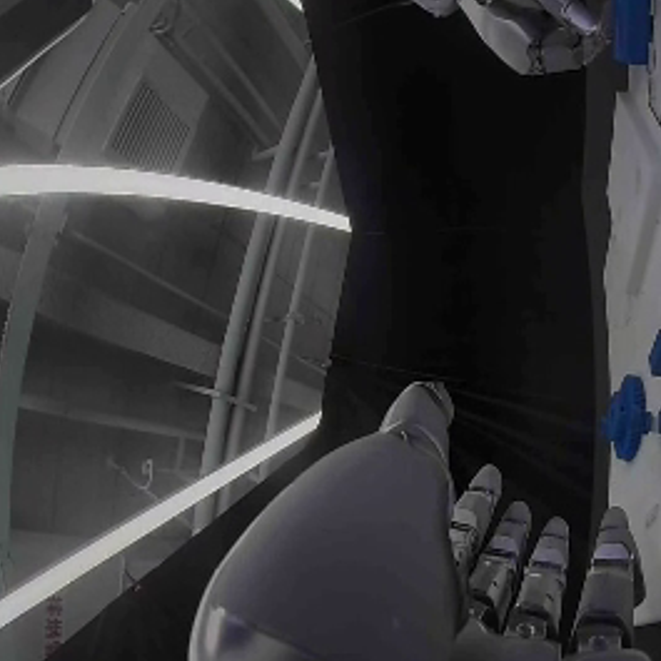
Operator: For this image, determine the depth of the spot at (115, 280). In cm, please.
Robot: 229.0
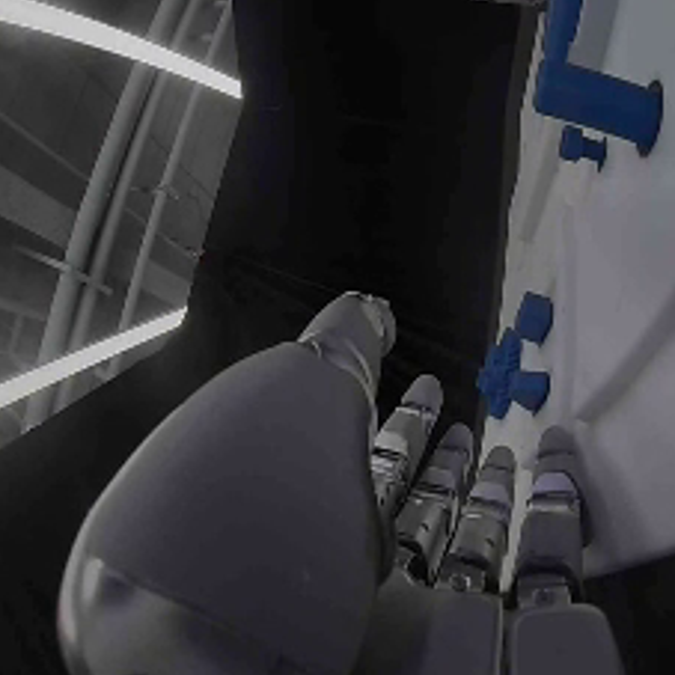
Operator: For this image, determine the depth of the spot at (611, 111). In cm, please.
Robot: 9.8
